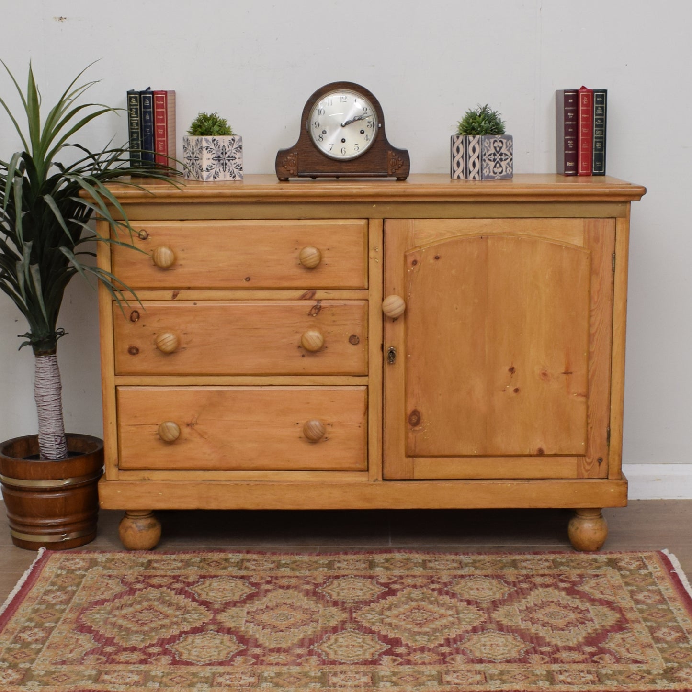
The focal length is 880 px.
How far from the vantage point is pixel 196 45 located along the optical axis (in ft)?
7.80

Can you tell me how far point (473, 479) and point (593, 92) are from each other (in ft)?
3.39

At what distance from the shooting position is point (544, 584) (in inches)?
76.4

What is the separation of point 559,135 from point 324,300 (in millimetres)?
820

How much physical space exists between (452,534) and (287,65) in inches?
52.2

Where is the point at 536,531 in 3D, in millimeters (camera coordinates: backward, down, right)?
(-2283, 483, 495)

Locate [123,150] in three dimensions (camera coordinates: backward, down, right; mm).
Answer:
(-2068, -461, -525)

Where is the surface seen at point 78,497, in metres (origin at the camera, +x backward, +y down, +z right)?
(-2.19, 0.38, -0.67)

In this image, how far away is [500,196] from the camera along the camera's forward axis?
1960mm

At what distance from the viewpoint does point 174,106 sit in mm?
2342

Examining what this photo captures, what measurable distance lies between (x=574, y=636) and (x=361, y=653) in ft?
1.39

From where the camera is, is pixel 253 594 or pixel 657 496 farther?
pixel 657 496

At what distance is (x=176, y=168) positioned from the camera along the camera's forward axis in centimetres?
244

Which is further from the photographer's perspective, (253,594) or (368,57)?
(368,57)

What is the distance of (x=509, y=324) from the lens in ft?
6.59

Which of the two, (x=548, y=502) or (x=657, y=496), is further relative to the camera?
(x=657, y=496)

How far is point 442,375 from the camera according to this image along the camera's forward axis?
2.03 m

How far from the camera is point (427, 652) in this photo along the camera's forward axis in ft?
5.48

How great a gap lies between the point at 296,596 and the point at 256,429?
1.29 ft

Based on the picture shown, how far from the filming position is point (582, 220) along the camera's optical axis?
1.98m

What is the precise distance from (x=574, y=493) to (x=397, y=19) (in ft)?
4.34
